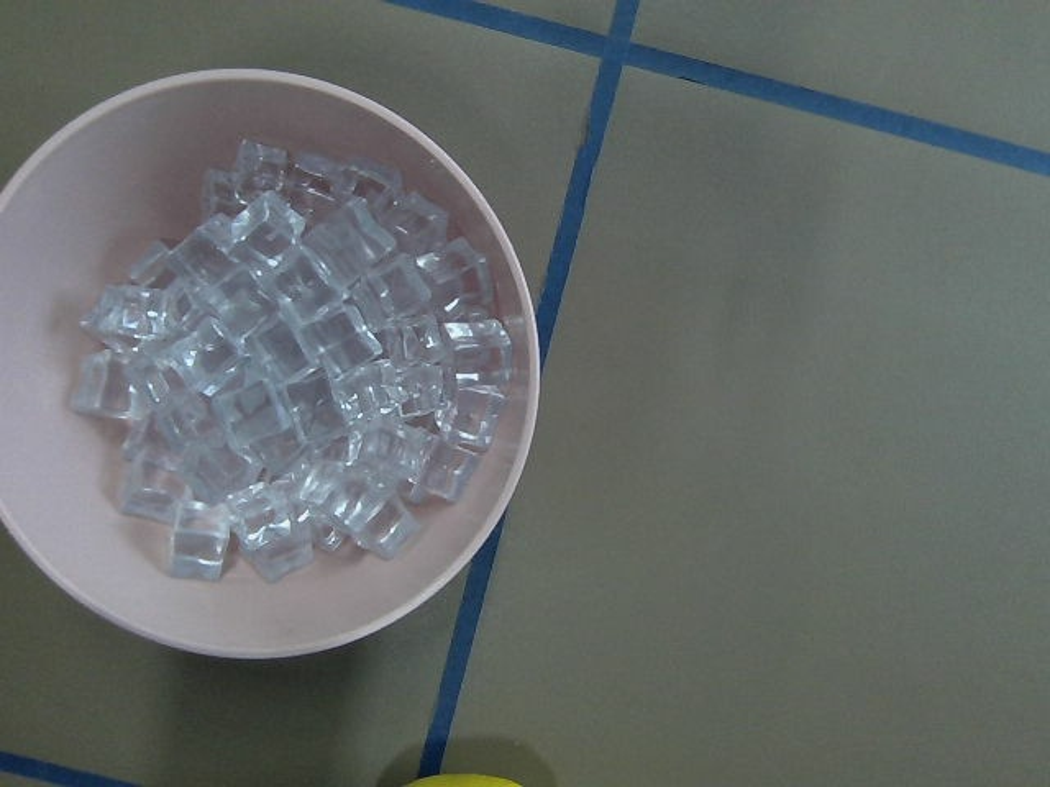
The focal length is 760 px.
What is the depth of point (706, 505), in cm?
35.9
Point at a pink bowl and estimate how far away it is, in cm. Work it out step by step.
Position in the image: (110, 184)
Opposite edges: (269, 72), (269, 656)
Apparent size = 656 - 72 = 584 px
Actual size ~ 20.0 cm
Distance = focal length * actual size / apparent size = 760 * 20.0 / 584 = 26.0 cm
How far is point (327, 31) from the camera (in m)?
0.344
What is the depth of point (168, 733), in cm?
36.7
